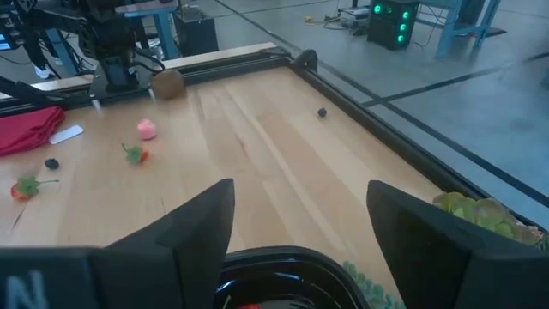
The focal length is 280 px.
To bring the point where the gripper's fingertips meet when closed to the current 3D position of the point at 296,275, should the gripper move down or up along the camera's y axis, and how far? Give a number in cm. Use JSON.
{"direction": "down", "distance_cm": 8.2}

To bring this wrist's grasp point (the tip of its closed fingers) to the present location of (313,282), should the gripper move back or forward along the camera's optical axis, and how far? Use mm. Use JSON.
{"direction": "forward", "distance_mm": 117}

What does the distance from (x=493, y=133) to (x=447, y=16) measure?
1506 mm

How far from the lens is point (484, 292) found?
2.15 inches

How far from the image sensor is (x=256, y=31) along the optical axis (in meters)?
3.70

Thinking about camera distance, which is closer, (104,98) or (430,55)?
(104,98)

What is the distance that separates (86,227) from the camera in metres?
0.32

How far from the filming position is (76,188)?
0.37 meters

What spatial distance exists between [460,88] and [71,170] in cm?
266.0

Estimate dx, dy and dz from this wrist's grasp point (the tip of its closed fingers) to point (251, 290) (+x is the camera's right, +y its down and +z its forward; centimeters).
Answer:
(-2.9, 9.5, 12.2)

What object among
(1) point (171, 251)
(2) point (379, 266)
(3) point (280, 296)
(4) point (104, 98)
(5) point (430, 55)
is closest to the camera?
(1) point (171, 251)

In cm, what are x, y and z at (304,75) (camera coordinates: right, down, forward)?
(6.5, -16.7, 60.6)

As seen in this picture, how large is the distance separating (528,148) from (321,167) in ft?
6.29

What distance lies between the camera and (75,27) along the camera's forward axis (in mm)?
505

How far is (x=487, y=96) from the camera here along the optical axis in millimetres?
2140

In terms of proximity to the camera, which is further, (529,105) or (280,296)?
(529,105)

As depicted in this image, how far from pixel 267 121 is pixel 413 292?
16.37 inches

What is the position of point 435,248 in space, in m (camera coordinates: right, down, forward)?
(0.040, 0.023, 0.068)

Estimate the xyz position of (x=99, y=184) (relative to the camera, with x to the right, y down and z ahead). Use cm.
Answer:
(-23.4, 4.3, 37.5)

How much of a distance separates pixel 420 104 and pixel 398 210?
2326 mm

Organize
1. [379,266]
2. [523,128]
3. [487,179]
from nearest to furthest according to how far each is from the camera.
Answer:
[379,266]
[487,179]
[523,128]

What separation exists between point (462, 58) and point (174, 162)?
3.19 meters

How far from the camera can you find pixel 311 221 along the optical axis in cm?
31.1

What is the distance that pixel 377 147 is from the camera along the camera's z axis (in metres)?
0.41

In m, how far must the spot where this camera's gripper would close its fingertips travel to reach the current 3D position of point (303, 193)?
0.24

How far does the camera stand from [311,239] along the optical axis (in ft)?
0.96

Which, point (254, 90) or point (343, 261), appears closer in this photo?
point (343, 261)
